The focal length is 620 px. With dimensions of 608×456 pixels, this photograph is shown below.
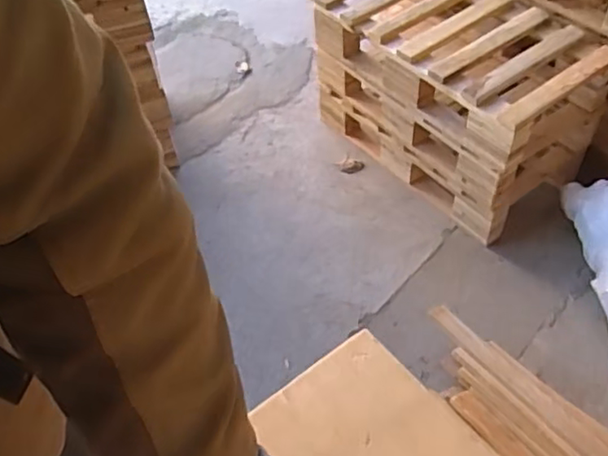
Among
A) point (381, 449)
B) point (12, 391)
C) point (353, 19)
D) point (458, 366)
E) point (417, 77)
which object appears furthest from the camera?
point (353, 19)

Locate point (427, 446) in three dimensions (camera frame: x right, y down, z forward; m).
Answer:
(0.122, 0.215, 0.607)

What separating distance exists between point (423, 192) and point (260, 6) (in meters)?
1.075

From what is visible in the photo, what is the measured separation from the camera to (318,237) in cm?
156.7

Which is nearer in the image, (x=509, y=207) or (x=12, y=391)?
(x=12, y=391)

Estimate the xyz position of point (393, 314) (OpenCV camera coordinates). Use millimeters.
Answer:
(202, 196, 1394)

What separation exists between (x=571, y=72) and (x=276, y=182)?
767 millimetres

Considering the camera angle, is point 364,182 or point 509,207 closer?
point 509,207

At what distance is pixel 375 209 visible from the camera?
1.623 m

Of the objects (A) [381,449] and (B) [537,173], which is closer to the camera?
(A) [381,449]

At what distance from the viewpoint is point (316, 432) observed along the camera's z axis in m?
0.625

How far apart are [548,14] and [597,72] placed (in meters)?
0.214

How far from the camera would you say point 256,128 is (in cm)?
183.7

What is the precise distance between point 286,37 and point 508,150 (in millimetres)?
1120

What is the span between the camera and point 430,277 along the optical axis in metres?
1.464

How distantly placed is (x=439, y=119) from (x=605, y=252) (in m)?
0.452

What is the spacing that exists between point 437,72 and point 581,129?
38.7 cm

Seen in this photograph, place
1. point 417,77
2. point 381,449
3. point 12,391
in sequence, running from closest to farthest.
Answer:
1. point 12,391
2. point 381,449
3. point 417,77

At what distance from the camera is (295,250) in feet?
5.027

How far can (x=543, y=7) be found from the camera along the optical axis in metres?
1.462

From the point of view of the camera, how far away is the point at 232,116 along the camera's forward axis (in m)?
1.870

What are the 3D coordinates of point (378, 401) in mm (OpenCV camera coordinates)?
(78, 180, 638)

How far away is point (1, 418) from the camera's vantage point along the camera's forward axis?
0.493m
